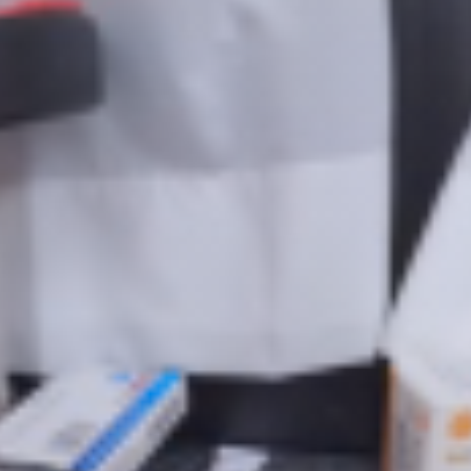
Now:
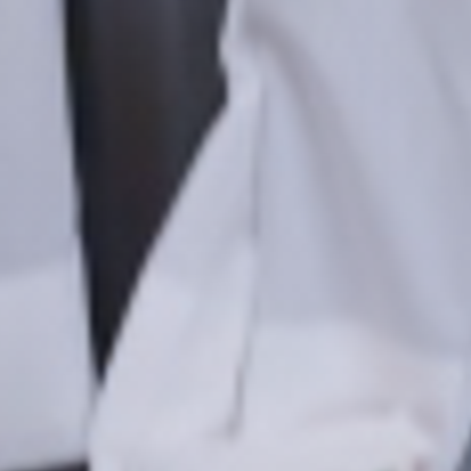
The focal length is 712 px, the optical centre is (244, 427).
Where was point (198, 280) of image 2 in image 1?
out of view
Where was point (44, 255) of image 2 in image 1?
[358, 143]
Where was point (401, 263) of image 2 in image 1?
out of view
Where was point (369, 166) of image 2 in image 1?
out of view
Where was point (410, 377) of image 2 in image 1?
out of view
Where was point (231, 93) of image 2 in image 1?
out of view
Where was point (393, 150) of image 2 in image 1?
out of view
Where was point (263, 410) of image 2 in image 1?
out of view
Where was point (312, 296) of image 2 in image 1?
out of view
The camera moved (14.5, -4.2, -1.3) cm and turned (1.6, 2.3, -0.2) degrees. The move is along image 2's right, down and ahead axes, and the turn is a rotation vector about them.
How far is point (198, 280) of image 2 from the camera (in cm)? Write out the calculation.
Same point in image 1: out of view, so can't triangulate
Depth ≈ 36.7 cm
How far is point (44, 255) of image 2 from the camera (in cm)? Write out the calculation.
Same point in image 1: (358, 143)
Lens distortion: too large to triangulate
Depth ≈ 34.3 cm
